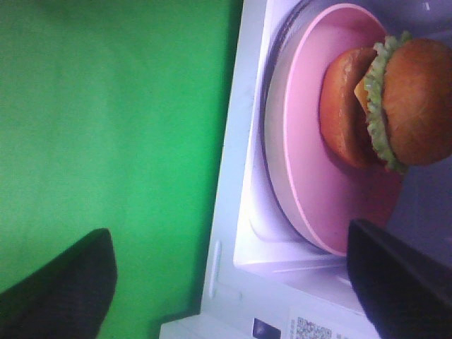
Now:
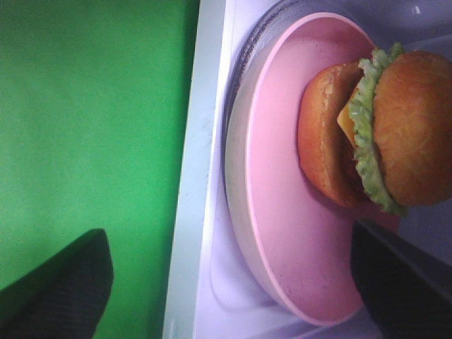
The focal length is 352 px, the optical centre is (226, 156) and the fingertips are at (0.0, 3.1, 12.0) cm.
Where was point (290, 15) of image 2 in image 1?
[319, 5]
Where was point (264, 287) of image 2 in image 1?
[293, 224]
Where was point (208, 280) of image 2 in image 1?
[247, 212]
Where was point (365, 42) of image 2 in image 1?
[379, 30]
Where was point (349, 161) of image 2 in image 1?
[362, 126]
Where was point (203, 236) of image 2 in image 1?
[244, 177]
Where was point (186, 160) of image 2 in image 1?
[230, 120]
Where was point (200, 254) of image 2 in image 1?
[241, 191]
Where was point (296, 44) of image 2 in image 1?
[323, 30]
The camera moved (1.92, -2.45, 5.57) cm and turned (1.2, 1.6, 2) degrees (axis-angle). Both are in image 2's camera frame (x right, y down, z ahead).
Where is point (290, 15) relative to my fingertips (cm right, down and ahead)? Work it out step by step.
Match in image 1: (319, 5)
Lens distortion: small, but there's too little parallax to triangulate reliably
Estimated depth ~ 23.5 cm
Right of the camera = (x - centre x) * depth / focal length = (290 - 226) * 23.5 / 352 = 4.3 cm
Down from the camera = (y - centre y) * depth / focal length = (15 - 156) * 23.5 / 352 = -9.4 cm
From the fingertips = (right, down, depth) - fingertips = (4.3, -9.4, 23.5) - (0.0, 3.1, 12.0) = (4.3, -12.5, 11.5) cm
Would the fingertips close on that exact spot? no
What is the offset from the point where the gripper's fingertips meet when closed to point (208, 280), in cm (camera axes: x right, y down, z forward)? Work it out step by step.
Match in image 1: (247, 212)
Lens distortion: small
Without the rotation = (247, 212) rotated by (-1.2, -1.6, -2) degrees = (239, 219)
Parallax in y = 219 - 280 = -61 px
Pixels from centre = 219 - 156 = 63 px
Depth = (focal length * move down - pixels from centre * move ahead) / parallax = (352 * (-2.45) - 63 * 5.57) / (-61) = (-862.4 - 350.91) / (-61) = -1213.31 / (-61) = 19.9 cm
Right of the camera = (x - centre x) * depth / focal length = (208 - 226) * 19.9 / 352 = -1.0 cm
Down from the camera = (y - centre y) * depth / focal length = (280 - 156) * 19.9 / 352 = 7.0 cm
From the fingertips = (right, down, depth) - fingertips = (-1.0, 7.0, 19.9) - (0.0, 3.1, 12.0) = (-1.0, 3.9, 7.9) cm
Would the fingertips close on that exact spot? no
